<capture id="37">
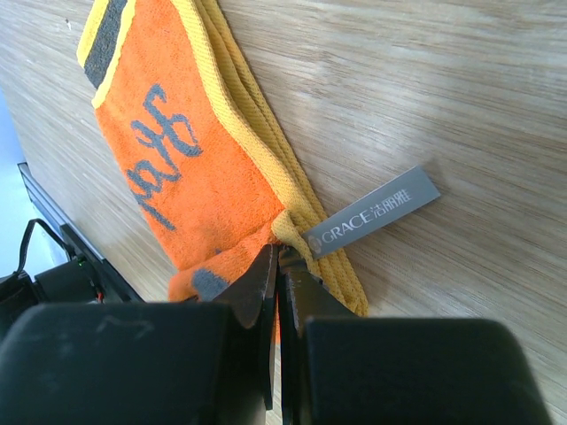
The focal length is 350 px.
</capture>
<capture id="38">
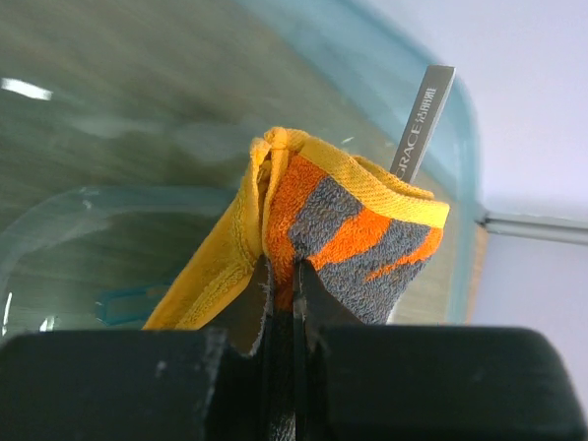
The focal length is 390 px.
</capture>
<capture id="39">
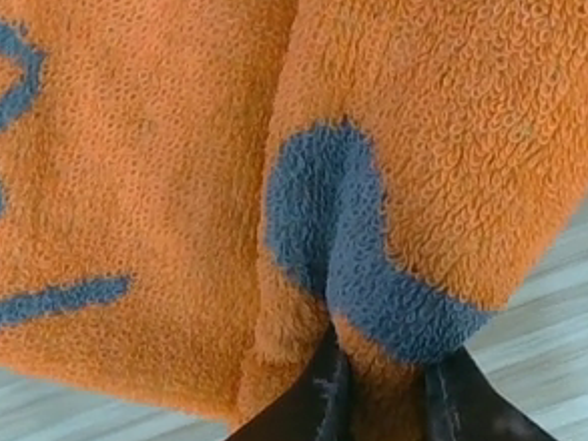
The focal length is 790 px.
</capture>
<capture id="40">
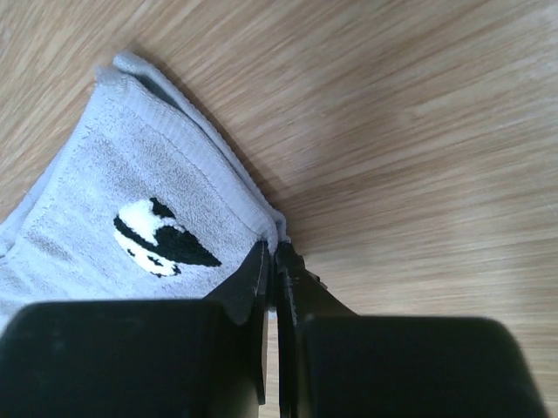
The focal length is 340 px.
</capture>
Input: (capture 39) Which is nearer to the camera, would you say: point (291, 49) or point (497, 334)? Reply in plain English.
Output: I'd say point (291, 49).
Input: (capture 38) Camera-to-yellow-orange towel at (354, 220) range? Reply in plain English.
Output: Depth: 132 mm.
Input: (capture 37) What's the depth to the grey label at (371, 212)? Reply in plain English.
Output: Depth: 115 mm.
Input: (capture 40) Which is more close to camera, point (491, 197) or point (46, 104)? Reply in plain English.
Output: The closer one is point (491, 197).
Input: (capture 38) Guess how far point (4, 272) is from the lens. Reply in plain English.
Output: Approximately 130 mm.
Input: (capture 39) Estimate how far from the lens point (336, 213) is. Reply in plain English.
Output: Depth: 123 mm.
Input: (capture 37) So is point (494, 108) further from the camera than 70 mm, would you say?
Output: Yes
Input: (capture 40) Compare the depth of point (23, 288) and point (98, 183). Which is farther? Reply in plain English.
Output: Farther: point (23, 288)
